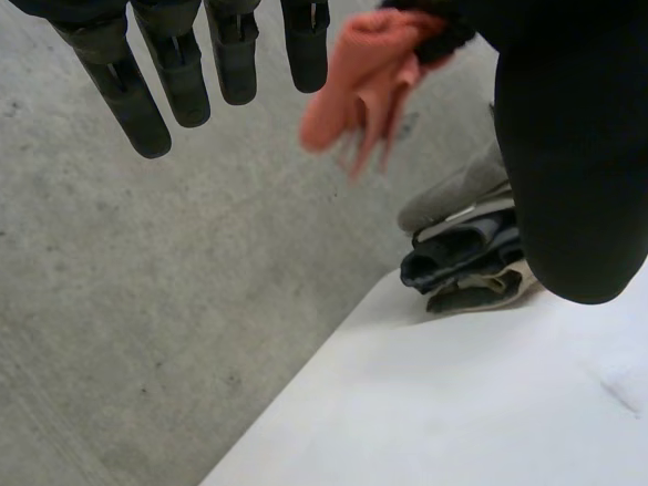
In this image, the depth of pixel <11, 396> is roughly four hundred ninety-seven millimetres.
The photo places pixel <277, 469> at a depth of five hundred nineteen millimetres.
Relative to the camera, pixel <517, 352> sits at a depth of four hundred fifty-six millimetres.
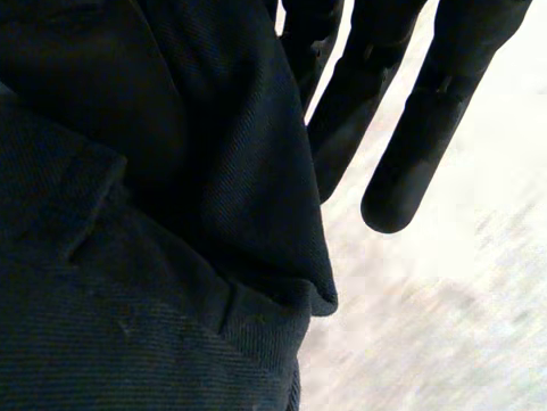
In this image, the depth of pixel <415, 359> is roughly five hundred seventy-one millimetres.
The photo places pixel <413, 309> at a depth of five hundred eighty-nine millimetres.
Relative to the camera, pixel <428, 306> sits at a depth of five hundred eighty-seven millimetres.
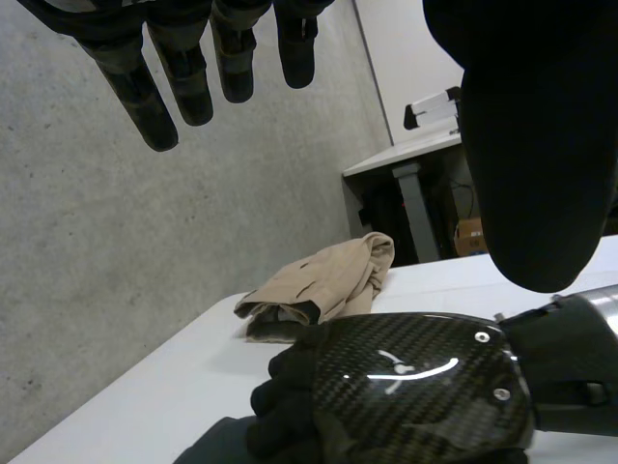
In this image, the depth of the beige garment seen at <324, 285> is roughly five hundred forty-two millimetres.
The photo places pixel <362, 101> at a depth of two thousand two hundred sixty-nine millimetres.
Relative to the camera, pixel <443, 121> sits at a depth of two thousand twenty-six millimetres.
